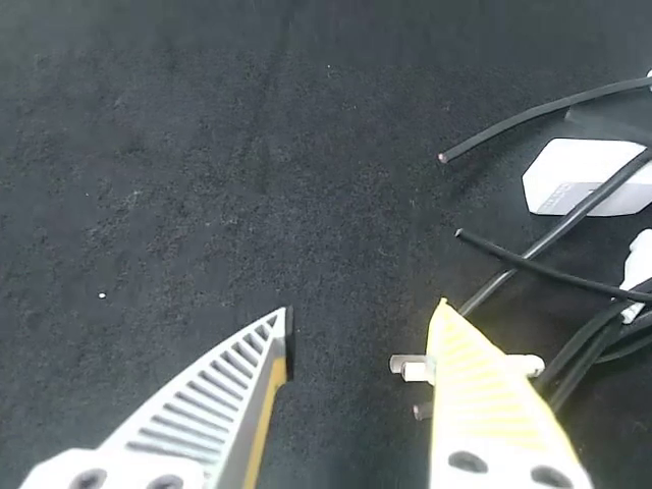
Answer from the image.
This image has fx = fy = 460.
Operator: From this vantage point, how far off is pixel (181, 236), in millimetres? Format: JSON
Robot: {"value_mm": 195}
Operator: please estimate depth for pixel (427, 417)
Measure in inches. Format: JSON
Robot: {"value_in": 6.4}
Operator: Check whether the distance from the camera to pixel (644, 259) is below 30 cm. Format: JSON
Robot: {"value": true}
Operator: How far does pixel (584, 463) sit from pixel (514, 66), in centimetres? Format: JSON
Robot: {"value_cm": 18.3}
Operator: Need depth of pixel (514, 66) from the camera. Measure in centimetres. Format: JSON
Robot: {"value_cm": 23.8}
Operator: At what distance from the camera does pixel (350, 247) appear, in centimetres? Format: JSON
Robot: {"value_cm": 19.3}
